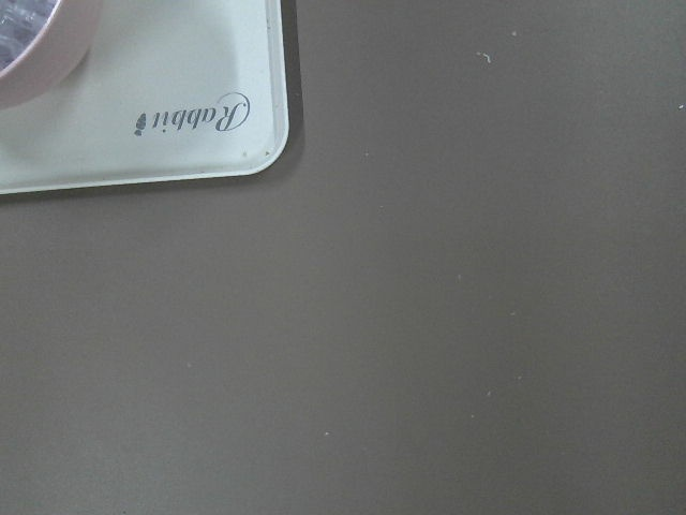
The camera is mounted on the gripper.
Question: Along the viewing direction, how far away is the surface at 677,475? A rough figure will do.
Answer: 36cm.

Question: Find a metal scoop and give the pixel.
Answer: This photo doesn't show any metal scoop.

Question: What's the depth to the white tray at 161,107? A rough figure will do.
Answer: 37cm.

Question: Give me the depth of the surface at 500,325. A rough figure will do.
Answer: 37cm.

